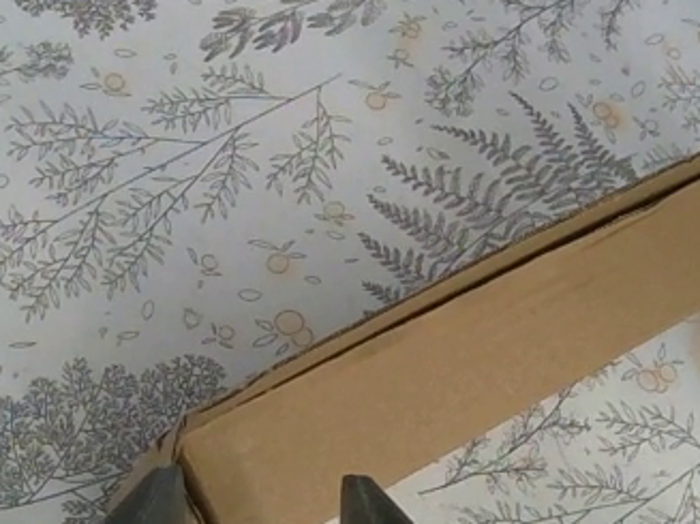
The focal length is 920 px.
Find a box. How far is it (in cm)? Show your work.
Pixel: (506, 332)
Edges: (496, 252), (569, 383)
Apparent size = √((569 - 496)² + (383 - 252)²) = 150 px
Real size ≈ 3.5 cm
Depth = focal length · real size / apparent size = 920 · 3.5 / 150 = 21.5 cm
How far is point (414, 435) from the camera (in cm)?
19.9
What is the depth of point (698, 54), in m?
0.432
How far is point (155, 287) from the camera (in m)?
0.339
